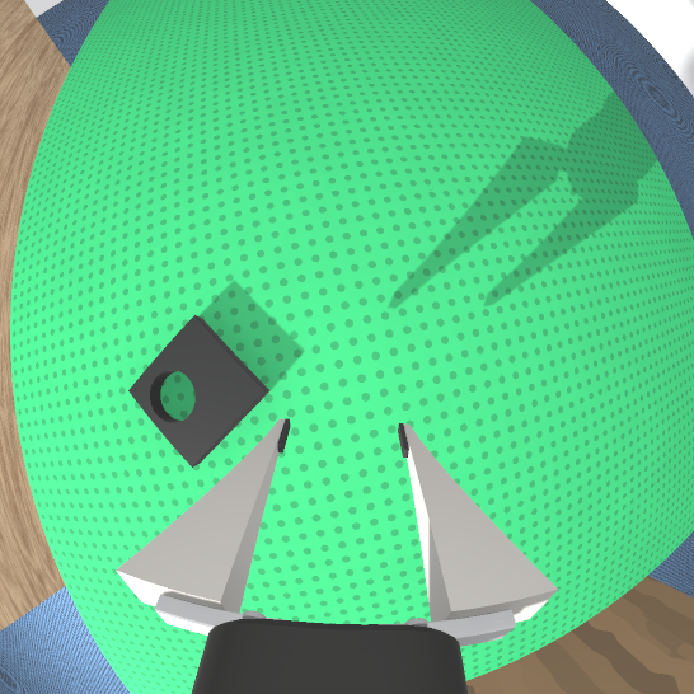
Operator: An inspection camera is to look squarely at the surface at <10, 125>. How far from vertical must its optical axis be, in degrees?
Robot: 90
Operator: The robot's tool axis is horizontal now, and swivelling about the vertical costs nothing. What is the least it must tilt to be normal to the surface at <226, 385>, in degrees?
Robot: 90
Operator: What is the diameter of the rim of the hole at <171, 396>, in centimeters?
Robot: 3.1
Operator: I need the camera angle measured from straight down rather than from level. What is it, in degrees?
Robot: 7
